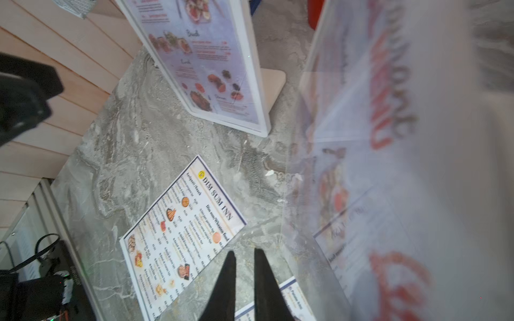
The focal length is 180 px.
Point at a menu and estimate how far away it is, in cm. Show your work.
Pixel: (193, 220)
Edge pixels: (133, 283), (222, 188)
Size in the image = sqrt((222 - 133)^2 + (283 - 188)^2) = 130 px
True size: about 21.1 cm
Distance from the camera = focal length * true size / size in the image = 180 * 21.1 / 130 = 29.2 cm
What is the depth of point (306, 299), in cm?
20.3
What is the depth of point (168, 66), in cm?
25.8
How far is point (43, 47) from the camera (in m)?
0.404
